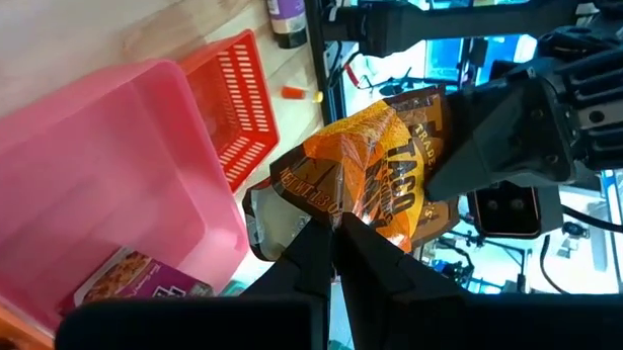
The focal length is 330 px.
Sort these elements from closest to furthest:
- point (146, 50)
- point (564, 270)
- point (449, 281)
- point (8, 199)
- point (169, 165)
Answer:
point (449, 281) < point (8, 199) < point (146, 50) < point (169, 165) < point (564, 270)

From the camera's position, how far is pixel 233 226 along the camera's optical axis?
1.315 ft

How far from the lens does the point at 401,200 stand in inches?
5.57

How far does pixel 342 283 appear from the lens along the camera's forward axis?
94 millimetres

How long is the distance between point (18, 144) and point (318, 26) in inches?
17.50

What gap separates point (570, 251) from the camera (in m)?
3.10

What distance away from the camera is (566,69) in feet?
0.55

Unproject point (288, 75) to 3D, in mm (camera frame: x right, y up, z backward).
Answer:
(-38, 161, -534)

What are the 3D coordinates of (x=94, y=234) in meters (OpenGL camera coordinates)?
(-0.198, -0.054, -0.298)

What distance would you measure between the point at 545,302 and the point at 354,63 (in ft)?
2.36

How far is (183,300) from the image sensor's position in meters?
0.04

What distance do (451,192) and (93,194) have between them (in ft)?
0.96

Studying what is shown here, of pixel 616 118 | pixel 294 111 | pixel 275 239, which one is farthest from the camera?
pixel 294 111

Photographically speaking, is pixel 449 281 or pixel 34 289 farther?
pixel 34 289

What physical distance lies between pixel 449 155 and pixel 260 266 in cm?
47.5

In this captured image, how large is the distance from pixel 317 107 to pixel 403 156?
1.734ft

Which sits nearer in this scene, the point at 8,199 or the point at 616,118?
the point at 616,118

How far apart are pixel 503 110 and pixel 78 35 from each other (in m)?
0.30

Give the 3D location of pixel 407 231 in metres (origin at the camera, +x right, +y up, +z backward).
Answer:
(0.042, -0.025, -0.144)

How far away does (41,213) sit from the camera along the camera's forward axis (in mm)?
256

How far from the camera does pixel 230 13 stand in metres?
0.39

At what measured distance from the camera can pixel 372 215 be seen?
0.413ft

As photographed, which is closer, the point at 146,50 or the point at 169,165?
the point at 146,50
